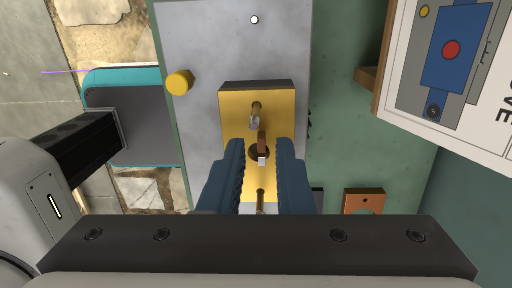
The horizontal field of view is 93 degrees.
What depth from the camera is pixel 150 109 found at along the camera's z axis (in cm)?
94.0

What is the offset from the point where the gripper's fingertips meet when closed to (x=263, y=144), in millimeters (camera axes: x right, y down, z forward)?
(2, -4, 16)

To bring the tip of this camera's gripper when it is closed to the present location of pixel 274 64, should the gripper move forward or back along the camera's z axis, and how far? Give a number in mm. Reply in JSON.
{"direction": "forward", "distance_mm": 40}

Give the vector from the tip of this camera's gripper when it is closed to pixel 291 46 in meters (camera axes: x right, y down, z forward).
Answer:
(0.026, -0.083, 0.033)

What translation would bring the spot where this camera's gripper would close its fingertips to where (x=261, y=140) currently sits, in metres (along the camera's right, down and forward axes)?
(0.001, -0.007, 0.014)

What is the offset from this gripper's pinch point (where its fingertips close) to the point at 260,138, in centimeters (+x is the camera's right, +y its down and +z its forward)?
(0.0, -0.8, 1.4)

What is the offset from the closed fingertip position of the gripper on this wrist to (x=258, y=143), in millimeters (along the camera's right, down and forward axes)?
(-1, -5, 15)

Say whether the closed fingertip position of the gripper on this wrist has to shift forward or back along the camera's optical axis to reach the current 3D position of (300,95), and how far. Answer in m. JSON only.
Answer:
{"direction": "forward", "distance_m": 0.050}

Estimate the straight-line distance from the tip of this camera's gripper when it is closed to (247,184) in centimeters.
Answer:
6.1

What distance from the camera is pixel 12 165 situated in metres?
0.336

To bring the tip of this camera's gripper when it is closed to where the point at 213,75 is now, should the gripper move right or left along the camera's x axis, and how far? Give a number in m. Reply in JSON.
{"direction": "left", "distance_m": 0.040}

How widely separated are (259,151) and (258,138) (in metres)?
0.010

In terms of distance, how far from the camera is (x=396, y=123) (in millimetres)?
194

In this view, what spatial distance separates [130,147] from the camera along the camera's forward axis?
40.14 inches

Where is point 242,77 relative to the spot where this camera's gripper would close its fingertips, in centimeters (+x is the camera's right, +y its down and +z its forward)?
(-1.5, -6.2, 4.6)

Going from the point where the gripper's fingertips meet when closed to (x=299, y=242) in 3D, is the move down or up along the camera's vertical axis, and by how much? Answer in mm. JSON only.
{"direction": "down", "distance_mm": 22}

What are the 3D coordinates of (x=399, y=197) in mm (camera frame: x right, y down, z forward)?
(224, 84, 379)

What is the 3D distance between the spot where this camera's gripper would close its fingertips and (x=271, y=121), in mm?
34
